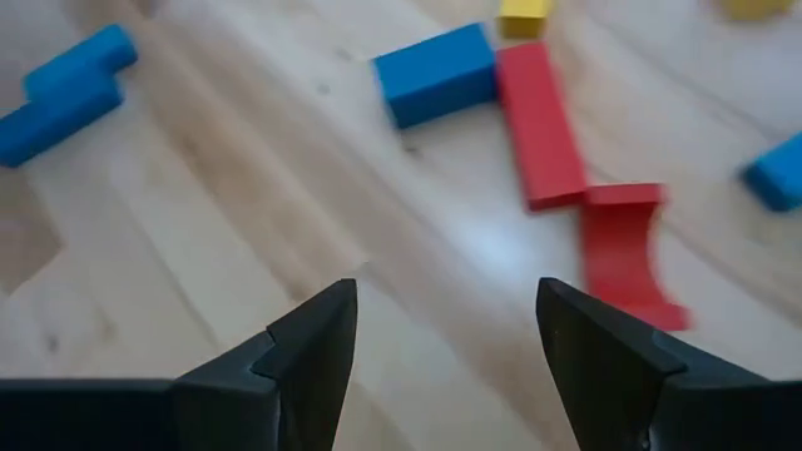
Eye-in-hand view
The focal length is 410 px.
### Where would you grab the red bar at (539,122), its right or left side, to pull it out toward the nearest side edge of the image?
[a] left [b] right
b

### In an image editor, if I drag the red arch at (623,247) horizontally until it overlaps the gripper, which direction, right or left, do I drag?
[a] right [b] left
b

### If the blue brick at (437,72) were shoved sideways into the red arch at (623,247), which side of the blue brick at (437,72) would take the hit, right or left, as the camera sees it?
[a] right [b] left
a

